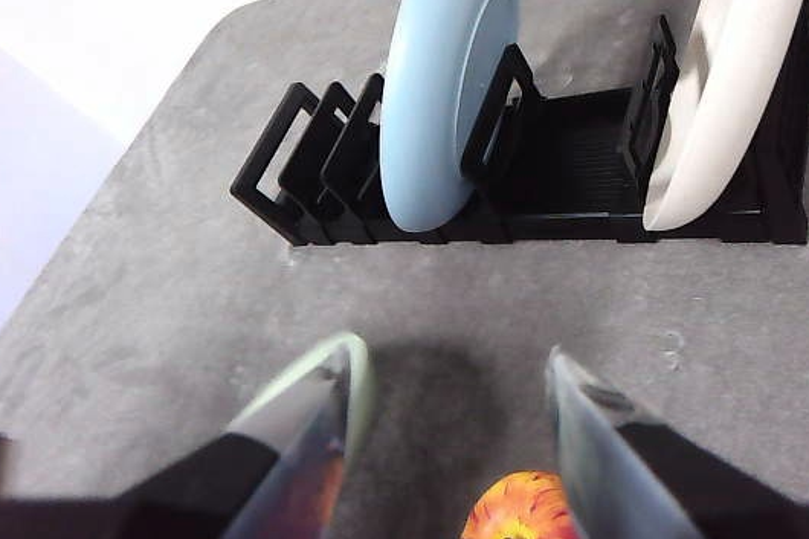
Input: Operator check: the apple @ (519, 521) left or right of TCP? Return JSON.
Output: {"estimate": "right"}
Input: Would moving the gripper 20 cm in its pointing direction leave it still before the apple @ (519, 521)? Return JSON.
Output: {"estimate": false}
